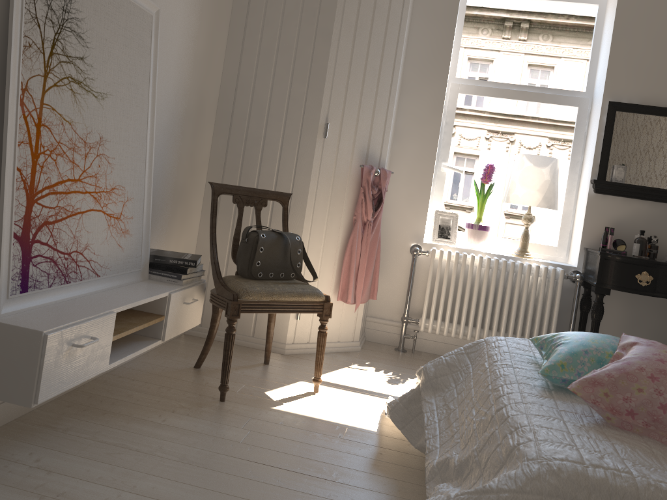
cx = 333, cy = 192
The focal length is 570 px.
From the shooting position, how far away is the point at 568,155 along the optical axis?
381 centimetres

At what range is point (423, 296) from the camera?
146 inches

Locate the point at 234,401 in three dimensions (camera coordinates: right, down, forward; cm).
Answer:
(-41, 88, 242)

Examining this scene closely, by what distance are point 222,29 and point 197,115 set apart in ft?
1.75

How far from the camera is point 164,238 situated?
2897 mm

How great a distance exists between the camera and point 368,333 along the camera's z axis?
148 inches

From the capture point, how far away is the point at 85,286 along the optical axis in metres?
2.02

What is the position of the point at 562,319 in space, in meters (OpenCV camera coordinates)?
(1.42, 0.79, 3.56)

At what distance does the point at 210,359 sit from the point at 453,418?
5.02ft

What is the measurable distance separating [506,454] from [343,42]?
2506mm

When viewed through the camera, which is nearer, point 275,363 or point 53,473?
point 53,473

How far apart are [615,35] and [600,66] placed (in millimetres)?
227

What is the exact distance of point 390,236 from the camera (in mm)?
3758

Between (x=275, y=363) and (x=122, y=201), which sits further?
(x=275, y=363)

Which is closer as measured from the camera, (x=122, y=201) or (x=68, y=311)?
(x=68, y=311)

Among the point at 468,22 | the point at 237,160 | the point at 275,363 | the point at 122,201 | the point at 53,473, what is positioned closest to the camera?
the point at 53,473

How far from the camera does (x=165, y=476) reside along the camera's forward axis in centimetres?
175

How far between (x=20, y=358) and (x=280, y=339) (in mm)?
1774

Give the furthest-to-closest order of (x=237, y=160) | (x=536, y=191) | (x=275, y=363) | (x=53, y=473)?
(x=536, y=191), (x=237, y=160), (x=275, y=363), (x=53, y=473)

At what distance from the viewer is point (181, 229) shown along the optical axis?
308 cm

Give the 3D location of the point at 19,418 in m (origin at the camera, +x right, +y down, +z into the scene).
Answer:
(-1.08, 0.78, 1.98)

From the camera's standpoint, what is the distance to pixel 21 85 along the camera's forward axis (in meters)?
1.68

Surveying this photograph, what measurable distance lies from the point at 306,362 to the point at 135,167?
1434 millimetres
